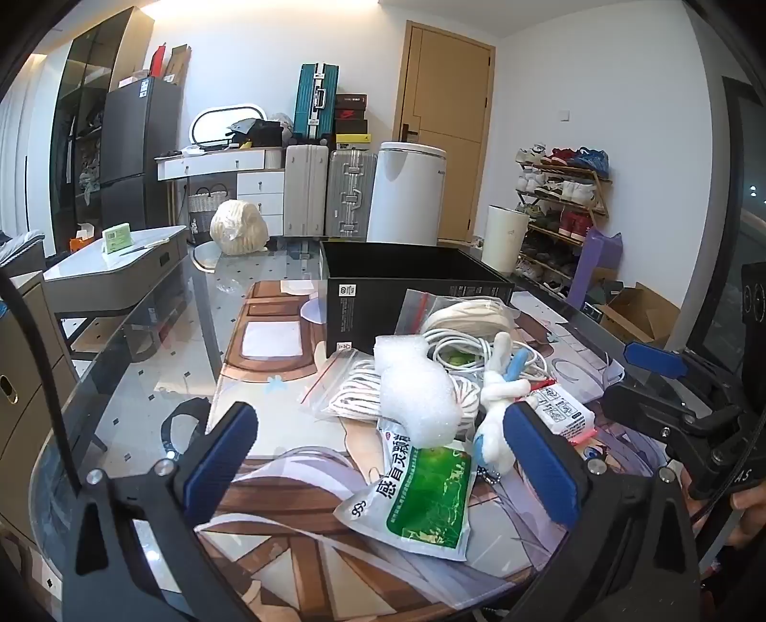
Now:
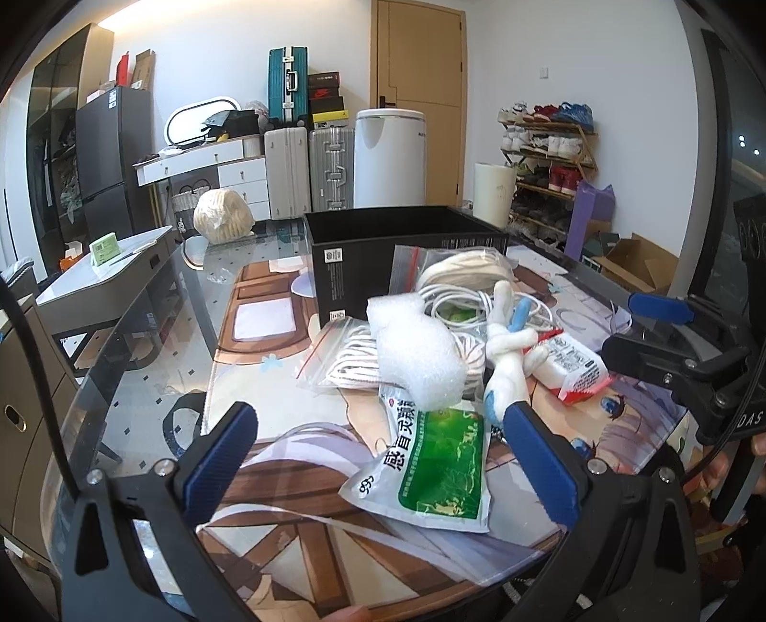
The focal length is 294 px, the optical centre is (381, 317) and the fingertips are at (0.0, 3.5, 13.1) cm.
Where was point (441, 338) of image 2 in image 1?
[440, 383]
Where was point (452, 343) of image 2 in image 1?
[450, 388]
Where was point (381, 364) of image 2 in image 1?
[382, 400]
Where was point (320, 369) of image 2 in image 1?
[324, 397]
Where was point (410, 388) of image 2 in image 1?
[407, 425]
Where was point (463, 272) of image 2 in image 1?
[467, 319]
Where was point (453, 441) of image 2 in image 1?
[441, 477]
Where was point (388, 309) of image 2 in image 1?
[393, 349]
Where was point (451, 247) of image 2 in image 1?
[458, 294]
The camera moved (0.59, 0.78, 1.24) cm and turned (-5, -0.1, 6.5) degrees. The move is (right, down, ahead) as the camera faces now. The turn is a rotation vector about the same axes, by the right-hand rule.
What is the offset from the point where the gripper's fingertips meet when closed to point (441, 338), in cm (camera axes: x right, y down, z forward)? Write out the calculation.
Match in image 1: (440, 383)
Lens distortion: too large to triangulate
Estimated depth: about 14.5 cm
Right of the camera = (x - centre x) * depth / focal length = (441 - 381) * 14.5 / 294 = 3.0 cm
Down from the camera = (y - centre y) * depth / focal length = (338 - 317) * 14.5 / 294 = 1.0 cm
From the fingertips = (right, down, depth) - fingertips = (3.0, 1.0, 14.5) - (0.0, 3.5, 13.1) = (3.0, -2.5, 1.4) cm
Between the fingers? no
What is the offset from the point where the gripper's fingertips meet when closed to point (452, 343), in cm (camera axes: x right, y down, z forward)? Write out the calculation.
Match in image 1: (450, 388)
Lens distortion: too large to triangulate
Estimated depth: about 14.3 cm
Right of the camera = (x - centre x) * depth / focal length = (452 - 381) * 14.3 / 294 = 3.5 cm
Down from the camera = (y - centre y) * depth / focal length = (343 - 317) * 14.3 / 294 = 1.3 cm
From the fingertips = (right, down, depth) - fingertips = (3.5, 1.3, 14.3) - (0.0, 3.5, 13.1) = (3.5, -2.2, 1.2) cm
Between the fingers? no
